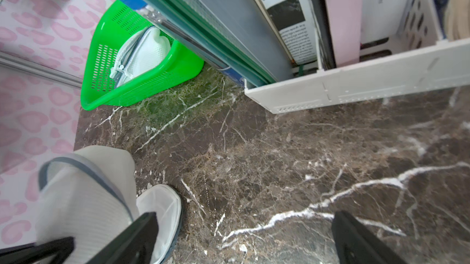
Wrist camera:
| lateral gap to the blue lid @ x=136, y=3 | left by 9.3 cm |
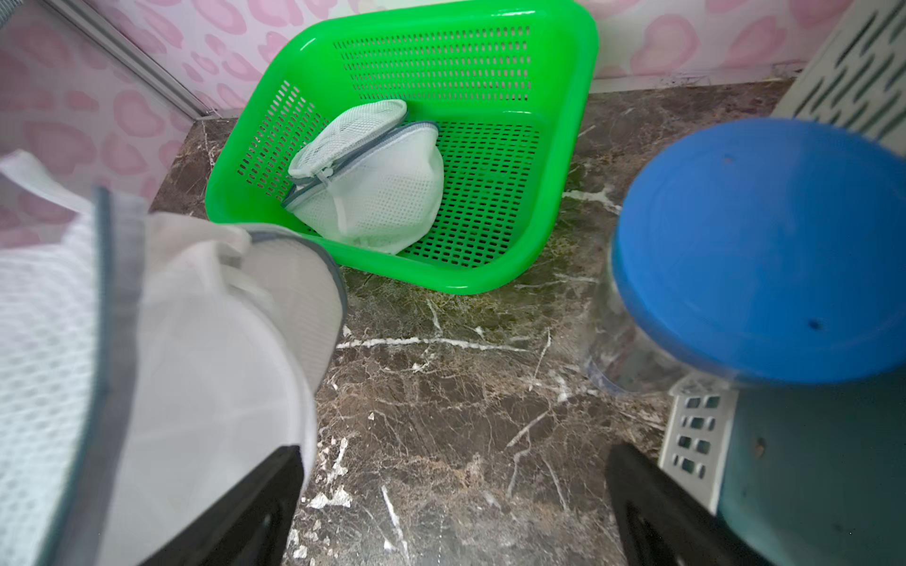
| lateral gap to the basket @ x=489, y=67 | right by 3.9 cm |
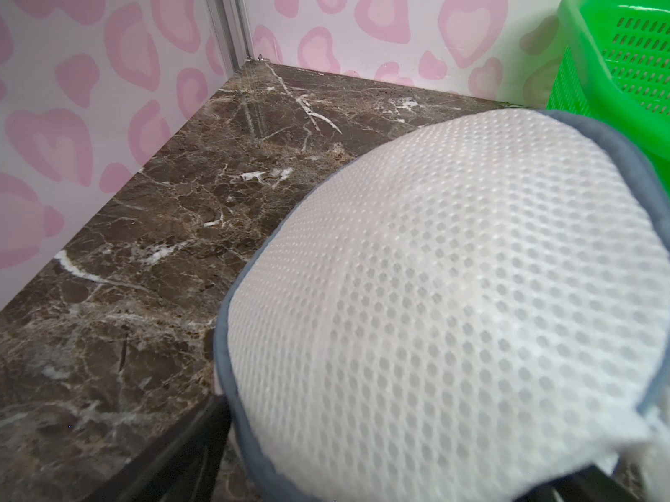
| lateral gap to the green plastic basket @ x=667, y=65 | right by 29.1 cm |
